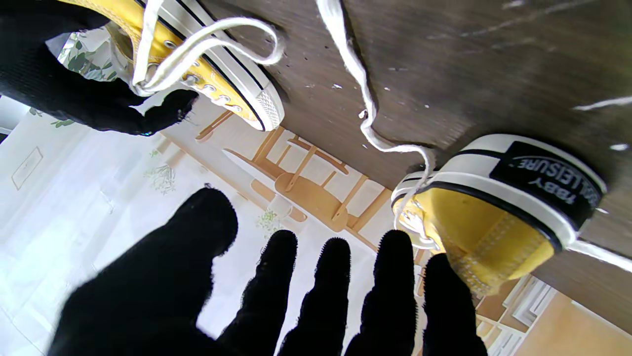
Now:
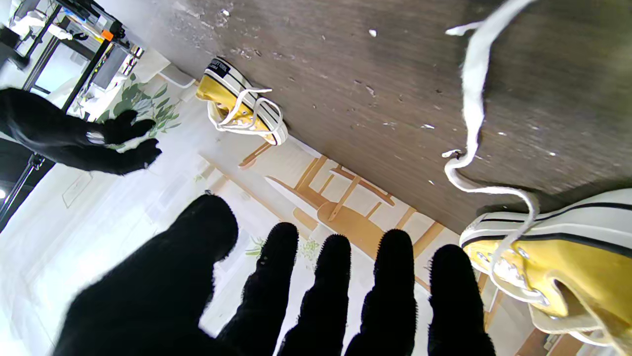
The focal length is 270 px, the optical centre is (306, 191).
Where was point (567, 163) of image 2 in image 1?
[440, 115]
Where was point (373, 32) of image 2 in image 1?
out of view
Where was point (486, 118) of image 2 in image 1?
[369, 73]
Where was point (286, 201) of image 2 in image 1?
[244, 173]
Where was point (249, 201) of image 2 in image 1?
[207, 174]
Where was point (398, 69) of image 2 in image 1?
[290, 24]
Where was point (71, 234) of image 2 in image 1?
[25, 216]
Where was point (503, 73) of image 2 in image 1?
[358, 22]
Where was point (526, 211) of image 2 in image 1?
[436, 168]
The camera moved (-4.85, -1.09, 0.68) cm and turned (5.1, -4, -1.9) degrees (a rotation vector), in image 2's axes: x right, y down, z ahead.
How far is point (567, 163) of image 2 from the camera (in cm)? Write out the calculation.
In image 1: (440, 115)
Lens distortion: small
With the camera's turn undone = (440, 115) rotated by (-5.1, 4, 1.9) degrees = (463, 143)
Shift in x = 463 - 567 = -104 px
Pixels from centre = 463 - 306 = 157 px
Depth = (focal length * move right - pixels from centre * move ahead) / shift = (270 * (-4.85) - 157 * 0.68) / (-104) = (-1309.5 - 106.76) / (-104) = -1416.26 / (-104) = 13.6 cm
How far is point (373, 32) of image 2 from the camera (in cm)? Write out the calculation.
In image 1: out of view, so can't triangulate
Estimated depth: about 14.1 cm
